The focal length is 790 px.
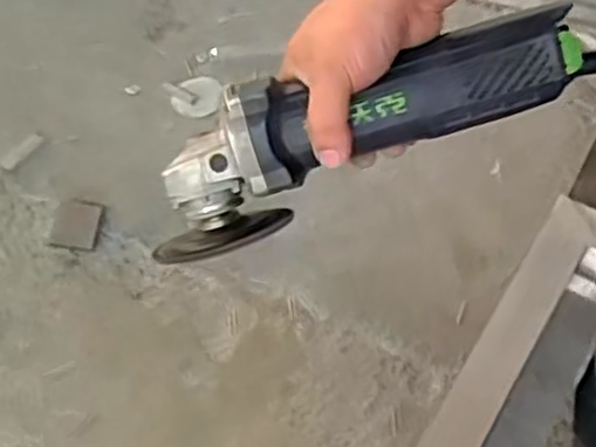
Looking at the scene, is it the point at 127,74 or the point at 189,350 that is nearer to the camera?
the point at 189,350

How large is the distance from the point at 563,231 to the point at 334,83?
52.9 cm

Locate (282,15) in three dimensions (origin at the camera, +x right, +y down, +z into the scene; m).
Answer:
(-0.037, -0.509, 1.926)

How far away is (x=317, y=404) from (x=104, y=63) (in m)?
0.930

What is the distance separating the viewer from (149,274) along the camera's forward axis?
1.449 m

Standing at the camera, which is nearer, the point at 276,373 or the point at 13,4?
the point at 276,373

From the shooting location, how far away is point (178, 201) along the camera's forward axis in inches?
19.83

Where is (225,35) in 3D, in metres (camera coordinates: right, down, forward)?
(-0.174, -0.450, 1.883)

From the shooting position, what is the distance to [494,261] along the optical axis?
152.4 centimetres

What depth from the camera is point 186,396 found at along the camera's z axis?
4.316ft

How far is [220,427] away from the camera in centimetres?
127.7

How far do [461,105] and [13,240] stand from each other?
1210 millimetres

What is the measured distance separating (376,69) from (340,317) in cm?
98.4

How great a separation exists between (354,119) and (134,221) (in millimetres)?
1084

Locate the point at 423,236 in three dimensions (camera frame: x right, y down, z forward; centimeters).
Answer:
(23.5, 2.5, 147.9)

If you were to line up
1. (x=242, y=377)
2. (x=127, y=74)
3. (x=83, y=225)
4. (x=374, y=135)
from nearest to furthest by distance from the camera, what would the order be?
(x=374, y=135) < (x=242, y=377) < (x=83, y=225) < (x=127, y=74)

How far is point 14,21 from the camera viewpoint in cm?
183.1

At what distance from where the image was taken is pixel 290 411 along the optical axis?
1299 mm

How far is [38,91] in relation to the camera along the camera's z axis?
1.677m

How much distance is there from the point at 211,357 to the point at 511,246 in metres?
0.617

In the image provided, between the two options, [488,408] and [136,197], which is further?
[136,197]

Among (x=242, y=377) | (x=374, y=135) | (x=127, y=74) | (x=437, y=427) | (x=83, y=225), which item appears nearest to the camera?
(x=374, y=135)

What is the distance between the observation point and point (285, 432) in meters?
1.278
